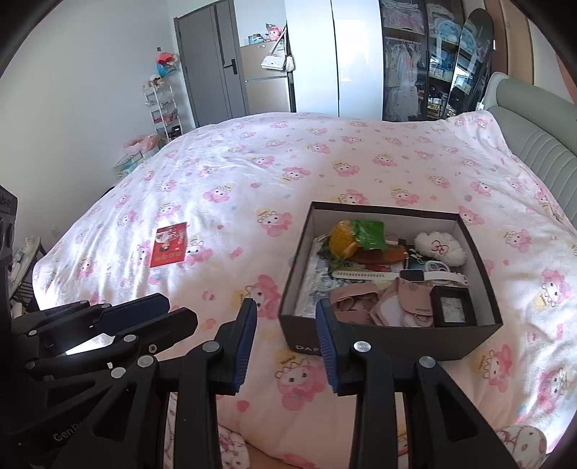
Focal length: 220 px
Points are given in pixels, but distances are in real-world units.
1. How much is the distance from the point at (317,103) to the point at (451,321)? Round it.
Around 201 cm, point to point.
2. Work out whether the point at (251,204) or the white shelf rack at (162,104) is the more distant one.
The white shelf rack at (162,104), by depth.
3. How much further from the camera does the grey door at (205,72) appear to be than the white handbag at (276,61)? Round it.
About 62 cm.
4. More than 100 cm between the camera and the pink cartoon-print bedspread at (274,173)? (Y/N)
N
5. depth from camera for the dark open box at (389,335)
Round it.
The dark open box at (389,335) sits about 22 cm away.
